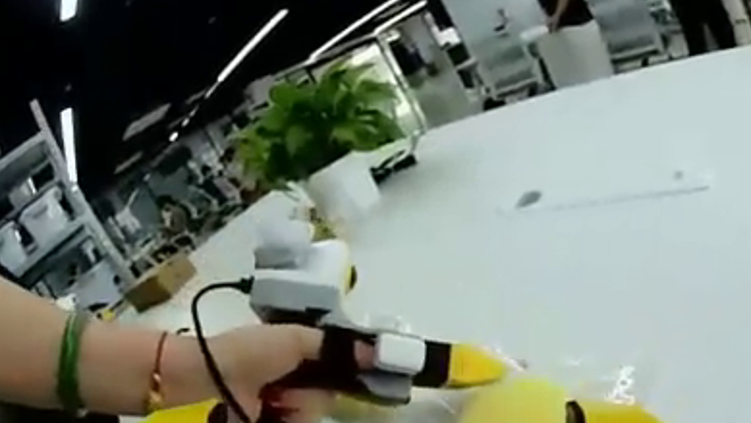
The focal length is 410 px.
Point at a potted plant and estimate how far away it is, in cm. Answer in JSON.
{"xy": [305, 140], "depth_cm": 73.5}
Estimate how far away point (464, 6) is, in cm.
481.4
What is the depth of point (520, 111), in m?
1.00
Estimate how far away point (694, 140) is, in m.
0.43
